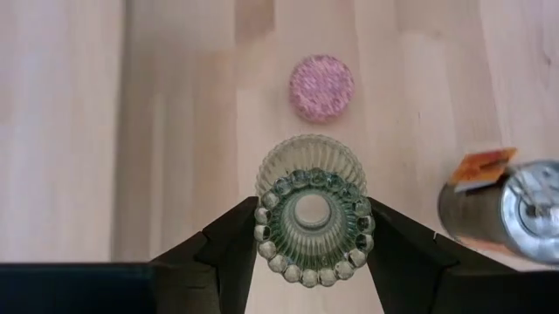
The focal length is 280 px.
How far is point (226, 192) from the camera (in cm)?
29.9
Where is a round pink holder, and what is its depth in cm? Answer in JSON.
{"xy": [320, 82], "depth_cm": 27.3}
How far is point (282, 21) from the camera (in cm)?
32.7
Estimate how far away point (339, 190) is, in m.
0.094
